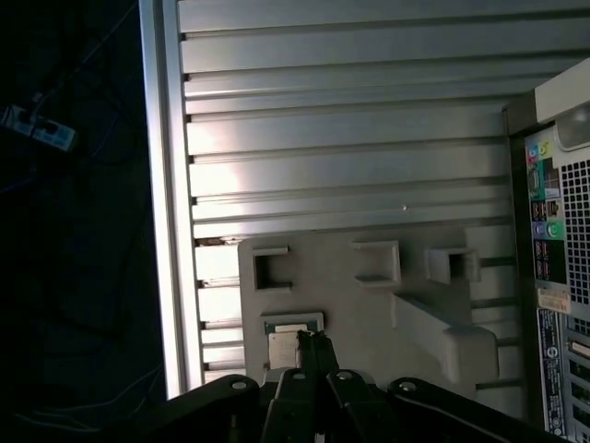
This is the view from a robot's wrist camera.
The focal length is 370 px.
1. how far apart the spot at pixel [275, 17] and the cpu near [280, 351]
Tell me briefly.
Close to 31.6cm.
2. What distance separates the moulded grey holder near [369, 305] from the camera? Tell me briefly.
The camera is 34.5cm from the moulded grey holder near [369, 305].
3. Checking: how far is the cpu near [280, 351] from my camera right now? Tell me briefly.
32.8cm or so.
